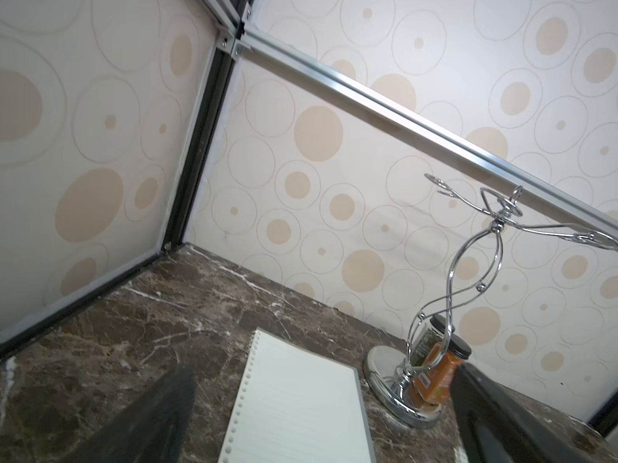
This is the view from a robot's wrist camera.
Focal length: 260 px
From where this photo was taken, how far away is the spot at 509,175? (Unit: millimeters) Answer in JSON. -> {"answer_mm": 513}
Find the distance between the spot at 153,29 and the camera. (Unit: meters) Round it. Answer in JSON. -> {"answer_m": 0.35}
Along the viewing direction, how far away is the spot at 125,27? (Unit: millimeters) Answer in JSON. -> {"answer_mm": 307}
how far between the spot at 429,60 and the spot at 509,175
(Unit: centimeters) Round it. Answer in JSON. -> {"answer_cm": 27}
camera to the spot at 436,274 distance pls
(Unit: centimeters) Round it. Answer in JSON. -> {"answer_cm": 62}
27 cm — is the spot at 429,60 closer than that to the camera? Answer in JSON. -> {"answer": false}
